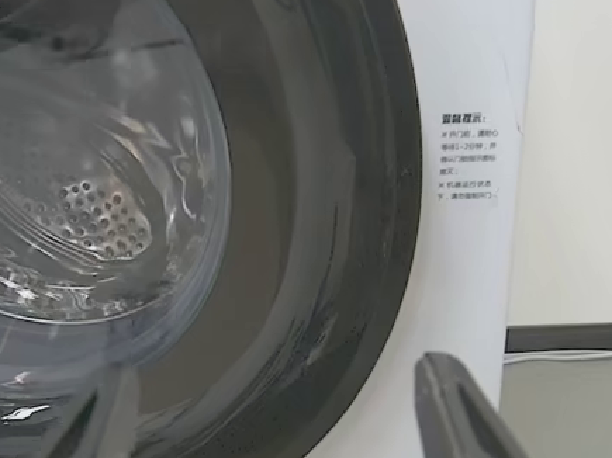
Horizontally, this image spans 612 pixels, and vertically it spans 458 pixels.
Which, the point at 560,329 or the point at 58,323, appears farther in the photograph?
the point at 560,329

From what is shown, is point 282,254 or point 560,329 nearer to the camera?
point 282,254

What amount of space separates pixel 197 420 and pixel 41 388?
0.350ft

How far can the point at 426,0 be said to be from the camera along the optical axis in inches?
13.11

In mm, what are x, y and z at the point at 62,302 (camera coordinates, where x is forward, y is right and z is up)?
(436, -157, -48)

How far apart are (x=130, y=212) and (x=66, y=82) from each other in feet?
0.277

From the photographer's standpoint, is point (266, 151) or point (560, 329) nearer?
point (266, 151)

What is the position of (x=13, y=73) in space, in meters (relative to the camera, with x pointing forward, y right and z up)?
(0.387, -0.167, 0.088)

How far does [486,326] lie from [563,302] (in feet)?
2.090

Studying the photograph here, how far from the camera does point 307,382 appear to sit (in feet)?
1.232

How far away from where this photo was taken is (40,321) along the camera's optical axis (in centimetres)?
43.7

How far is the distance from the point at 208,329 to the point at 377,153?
0.142 m

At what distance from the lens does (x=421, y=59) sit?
34.7 cm

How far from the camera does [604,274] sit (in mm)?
961

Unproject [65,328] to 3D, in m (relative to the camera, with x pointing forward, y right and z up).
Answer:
(0.433, -0.155, -0.064)

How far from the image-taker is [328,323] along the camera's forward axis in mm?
360

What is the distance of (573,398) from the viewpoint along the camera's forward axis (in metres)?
0.897

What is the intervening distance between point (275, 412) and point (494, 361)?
13.3cm

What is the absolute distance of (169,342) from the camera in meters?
0.398

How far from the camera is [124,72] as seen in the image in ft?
1.232
